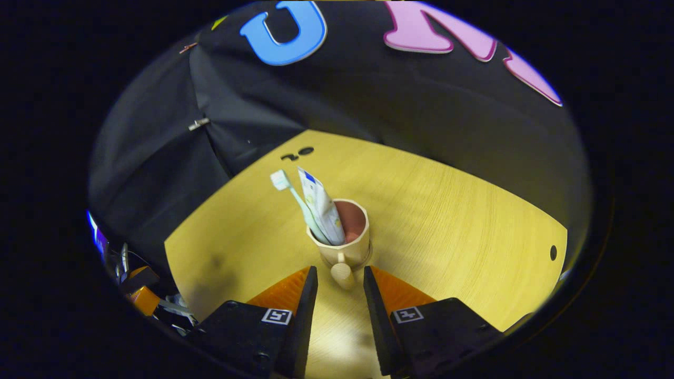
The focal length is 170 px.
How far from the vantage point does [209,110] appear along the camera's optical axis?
1.784ft

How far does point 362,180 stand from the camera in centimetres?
39.3

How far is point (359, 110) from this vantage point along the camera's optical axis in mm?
399

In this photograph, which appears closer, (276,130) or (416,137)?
(416,137)

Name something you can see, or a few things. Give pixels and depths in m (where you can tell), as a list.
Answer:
- tabletop (453,211): 0.282 m
- cup (350,239)

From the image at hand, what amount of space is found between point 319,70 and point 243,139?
0.587 meters

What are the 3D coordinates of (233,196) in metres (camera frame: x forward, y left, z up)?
(0.426, 0.303, -0.009)

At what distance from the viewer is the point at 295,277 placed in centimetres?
11.7

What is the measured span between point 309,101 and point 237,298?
599mm

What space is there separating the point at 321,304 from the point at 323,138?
572 millimetres

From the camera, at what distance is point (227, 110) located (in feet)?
1.853

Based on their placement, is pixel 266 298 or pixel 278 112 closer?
pixel 266 298

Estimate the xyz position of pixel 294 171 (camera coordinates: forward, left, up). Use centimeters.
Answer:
(46.8, 12.4, 7.3)

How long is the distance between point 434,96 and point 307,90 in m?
0.348

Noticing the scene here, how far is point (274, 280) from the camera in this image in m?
0.238

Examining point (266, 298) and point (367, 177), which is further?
point (367, 177)

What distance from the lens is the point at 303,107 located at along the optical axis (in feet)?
1.605

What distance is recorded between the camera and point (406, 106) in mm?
303
